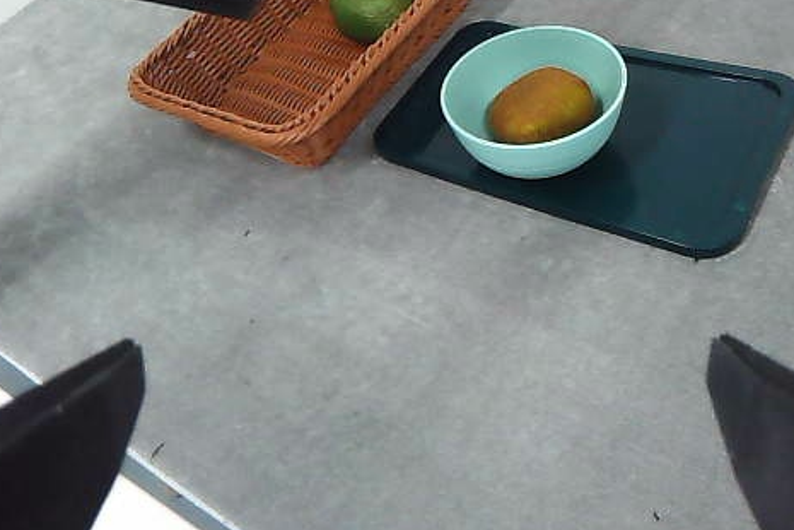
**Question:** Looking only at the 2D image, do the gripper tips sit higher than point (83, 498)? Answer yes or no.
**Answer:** Yes.

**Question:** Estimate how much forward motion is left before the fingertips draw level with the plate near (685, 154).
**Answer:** 14.4 inches in the pointing direction.

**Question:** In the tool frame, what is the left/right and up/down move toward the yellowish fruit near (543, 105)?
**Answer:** It's 3.0 inches to the right and 2.5 inches down.

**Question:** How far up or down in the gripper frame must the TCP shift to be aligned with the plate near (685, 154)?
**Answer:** In the tool frame, the vertical correction needed to align with the plate near (685, 154) is 3.7 inches down.

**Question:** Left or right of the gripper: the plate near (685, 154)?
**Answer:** My answer: right.

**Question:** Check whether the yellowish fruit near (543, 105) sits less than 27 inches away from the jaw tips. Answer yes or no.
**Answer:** Yes

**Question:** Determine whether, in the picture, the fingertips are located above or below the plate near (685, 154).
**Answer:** The fingertips appear below the plate near (685, 154) in the picture.

